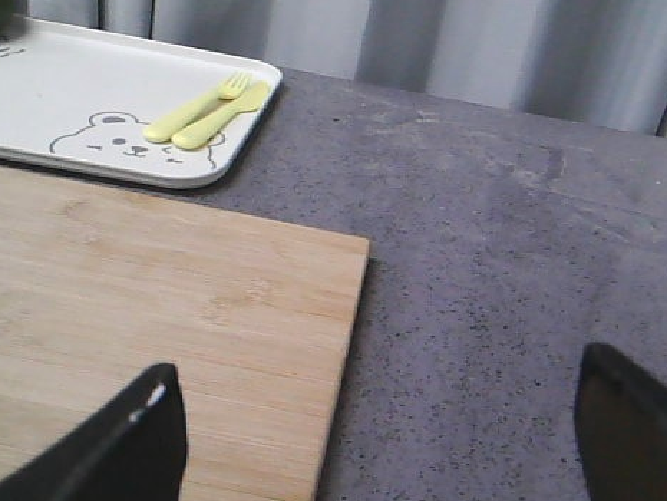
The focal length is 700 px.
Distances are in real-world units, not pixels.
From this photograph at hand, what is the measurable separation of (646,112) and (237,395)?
0.594 metres

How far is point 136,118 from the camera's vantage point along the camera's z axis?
1.899 ft

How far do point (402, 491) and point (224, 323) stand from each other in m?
0.118

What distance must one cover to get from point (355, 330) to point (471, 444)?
9.1cm

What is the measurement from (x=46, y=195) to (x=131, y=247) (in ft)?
0.244

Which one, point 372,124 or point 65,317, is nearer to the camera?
point 65,317

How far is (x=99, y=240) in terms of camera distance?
0.403 meters

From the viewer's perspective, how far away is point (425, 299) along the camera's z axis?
1.392 feet

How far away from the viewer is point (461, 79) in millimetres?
751

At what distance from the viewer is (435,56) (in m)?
0.743

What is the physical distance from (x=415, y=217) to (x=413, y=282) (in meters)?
0.085

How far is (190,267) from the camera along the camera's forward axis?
392mm

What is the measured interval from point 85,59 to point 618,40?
526 mm

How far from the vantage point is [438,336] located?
1.296 feet

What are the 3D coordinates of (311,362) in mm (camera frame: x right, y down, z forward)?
(-10, 53, 341)

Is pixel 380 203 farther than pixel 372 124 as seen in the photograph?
No

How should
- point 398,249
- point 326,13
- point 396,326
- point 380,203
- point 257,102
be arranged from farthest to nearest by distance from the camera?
point 326,13 > point 257,102 > point 380,203 > point 398,249 > point 396,326

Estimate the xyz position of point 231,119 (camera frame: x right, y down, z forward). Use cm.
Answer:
(-8.6, -11.0, 59.8)

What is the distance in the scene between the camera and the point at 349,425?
13.02 inches

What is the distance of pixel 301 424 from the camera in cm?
30.6

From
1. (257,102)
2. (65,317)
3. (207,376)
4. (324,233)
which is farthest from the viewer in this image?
(257,102)

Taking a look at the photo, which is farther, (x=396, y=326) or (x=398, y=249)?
(x=398, y=249)

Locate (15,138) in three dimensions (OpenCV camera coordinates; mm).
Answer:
(-228, -81, 521)
